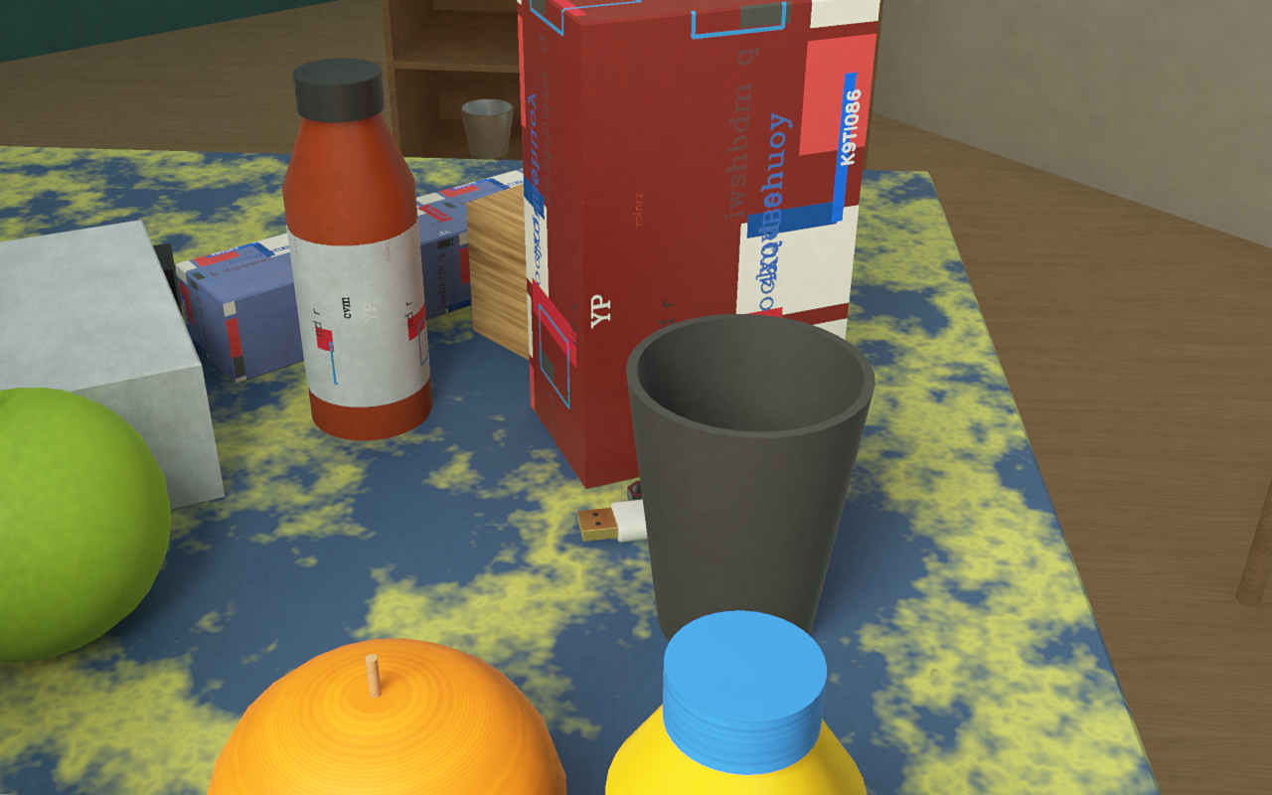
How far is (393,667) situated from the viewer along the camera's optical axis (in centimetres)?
29.9

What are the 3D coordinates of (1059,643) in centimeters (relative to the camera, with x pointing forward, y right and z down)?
(41.9, 13.1, 7.6)

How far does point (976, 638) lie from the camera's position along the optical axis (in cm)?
42.1

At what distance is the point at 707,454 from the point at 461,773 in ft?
0.378

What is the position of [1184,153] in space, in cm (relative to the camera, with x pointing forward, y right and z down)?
(260.5, 105.3, -46.9)

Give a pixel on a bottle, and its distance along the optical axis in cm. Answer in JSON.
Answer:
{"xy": [356, 256], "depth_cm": 47.5}

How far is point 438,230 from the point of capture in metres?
0.590

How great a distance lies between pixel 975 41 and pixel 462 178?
7.812 feet

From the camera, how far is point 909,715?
15.42 inches

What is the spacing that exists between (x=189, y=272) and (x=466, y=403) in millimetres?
127

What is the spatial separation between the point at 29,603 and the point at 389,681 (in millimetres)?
136

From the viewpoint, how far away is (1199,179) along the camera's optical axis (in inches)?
102.28

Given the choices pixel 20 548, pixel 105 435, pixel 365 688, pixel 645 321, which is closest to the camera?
pixel 365 688

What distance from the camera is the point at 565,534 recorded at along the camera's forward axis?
0.465m

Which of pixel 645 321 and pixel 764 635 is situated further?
pixel 645 321

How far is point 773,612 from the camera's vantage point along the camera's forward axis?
1.296 ft

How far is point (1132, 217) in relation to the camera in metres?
2.653

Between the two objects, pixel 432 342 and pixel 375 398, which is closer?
pixel 375 398
